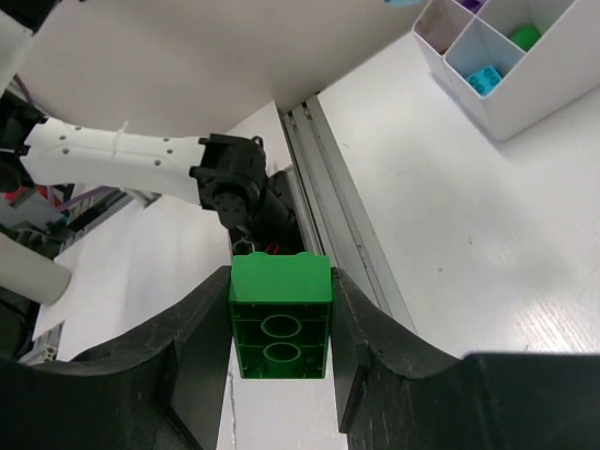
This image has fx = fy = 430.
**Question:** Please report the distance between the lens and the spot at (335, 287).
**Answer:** 121 mm

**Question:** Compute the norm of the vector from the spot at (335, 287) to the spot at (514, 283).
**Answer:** 310 mm

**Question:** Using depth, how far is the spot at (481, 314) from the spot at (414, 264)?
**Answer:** 86 mm

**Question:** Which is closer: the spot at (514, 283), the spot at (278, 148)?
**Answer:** The spot at (514, 283)

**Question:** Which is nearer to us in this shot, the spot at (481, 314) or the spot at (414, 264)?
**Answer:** The spot at (481, 314)

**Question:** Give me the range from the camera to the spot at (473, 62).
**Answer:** 476 mm

